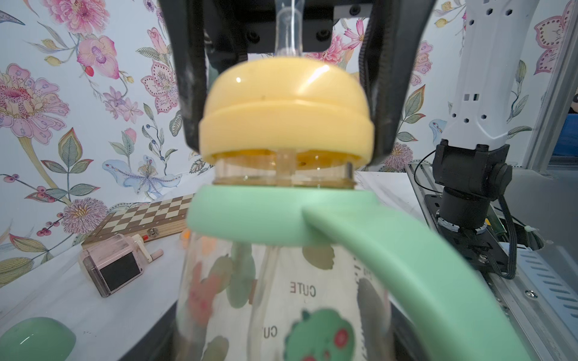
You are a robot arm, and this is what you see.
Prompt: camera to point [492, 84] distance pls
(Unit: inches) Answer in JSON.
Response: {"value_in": 10}

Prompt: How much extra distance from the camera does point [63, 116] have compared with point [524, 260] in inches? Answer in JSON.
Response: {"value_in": 7}

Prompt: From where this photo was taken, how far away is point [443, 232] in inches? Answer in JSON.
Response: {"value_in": 14}

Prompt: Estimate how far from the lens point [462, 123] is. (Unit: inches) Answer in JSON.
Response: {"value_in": 11}

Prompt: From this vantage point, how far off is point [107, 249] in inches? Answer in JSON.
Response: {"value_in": 13}

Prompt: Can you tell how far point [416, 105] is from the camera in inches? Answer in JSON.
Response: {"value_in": 23}

